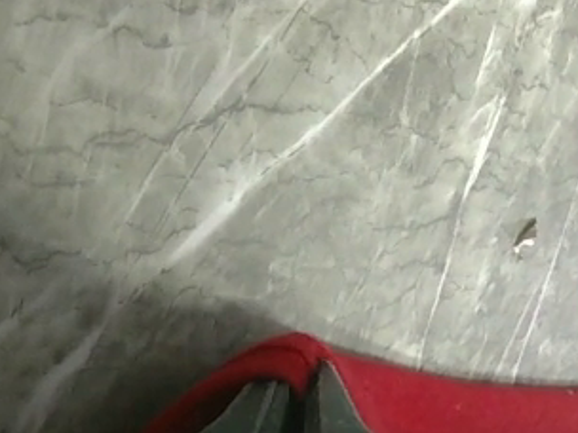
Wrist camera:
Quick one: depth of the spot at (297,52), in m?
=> 0.145 m.
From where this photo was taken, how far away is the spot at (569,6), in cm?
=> 23.6 cm.
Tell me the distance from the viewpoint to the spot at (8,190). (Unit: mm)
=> 107 mm.
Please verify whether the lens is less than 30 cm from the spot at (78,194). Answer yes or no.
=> Yes.
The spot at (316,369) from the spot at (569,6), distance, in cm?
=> 15.8 cm.
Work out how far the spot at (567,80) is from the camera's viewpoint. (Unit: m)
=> 0.252 m.
